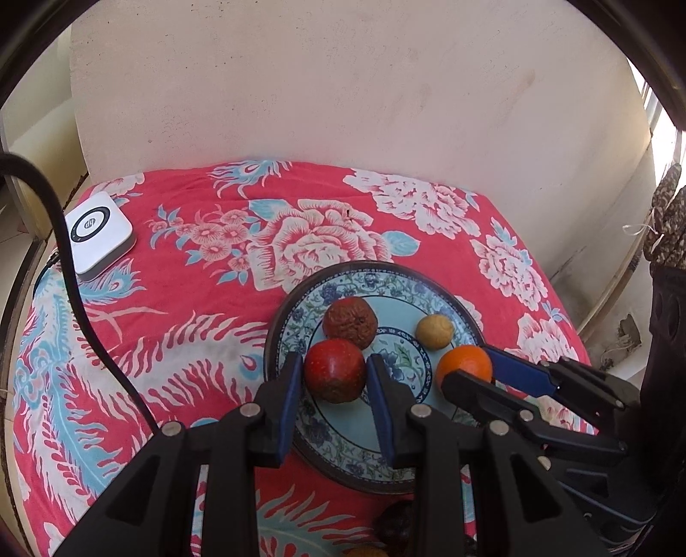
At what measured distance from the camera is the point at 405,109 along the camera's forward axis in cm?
22.7

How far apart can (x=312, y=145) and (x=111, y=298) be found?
235mm

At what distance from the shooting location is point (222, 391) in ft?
0.40

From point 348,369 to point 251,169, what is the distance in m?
0.21

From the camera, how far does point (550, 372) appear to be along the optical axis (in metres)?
0.11

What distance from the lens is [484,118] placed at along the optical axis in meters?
0.24

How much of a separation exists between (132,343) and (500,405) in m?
0.20

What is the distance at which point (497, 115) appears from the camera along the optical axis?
0.774 ft

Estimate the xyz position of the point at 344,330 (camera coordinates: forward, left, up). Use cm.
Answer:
(13.3, -0.7, -1.9)

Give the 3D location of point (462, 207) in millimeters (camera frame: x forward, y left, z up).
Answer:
(308, -176, 116)

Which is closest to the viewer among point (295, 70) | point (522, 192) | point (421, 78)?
point (295, 70)

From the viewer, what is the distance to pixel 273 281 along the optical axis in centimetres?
16.9

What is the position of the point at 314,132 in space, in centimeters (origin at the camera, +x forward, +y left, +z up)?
(23.4, 1.8, 16.6)

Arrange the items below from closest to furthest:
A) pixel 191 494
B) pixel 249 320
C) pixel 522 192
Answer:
pixel 191 494 → pixel 249 320 → pixel 522 192

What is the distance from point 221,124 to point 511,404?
0.995ft

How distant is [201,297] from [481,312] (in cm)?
21.8

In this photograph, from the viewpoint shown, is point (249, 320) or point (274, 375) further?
point (249, 320)

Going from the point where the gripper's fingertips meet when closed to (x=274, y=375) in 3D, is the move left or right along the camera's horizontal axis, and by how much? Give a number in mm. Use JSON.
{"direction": "left", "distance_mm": 28}

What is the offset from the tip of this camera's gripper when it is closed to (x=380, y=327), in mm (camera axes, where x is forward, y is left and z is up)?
(35, -32, 13)

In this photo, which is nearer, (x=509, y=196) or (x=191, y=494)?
(x=191, y=494)

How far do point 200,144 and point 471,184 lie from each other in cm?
36.7

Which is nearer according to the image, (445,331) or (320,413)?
(320,413)

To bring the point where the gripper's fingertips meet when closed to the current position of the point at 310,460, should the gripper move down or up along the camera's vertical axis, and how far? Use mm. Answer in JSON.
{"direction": "down", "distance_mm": 41}

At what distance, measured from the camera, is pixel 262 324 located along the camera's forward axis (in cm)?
14.9

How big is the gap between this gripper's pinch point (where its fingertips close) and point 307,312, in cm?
3.7

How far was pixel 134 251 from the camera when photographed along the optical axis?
15.6 cm

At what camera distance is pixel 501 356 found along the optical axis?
13.0cm
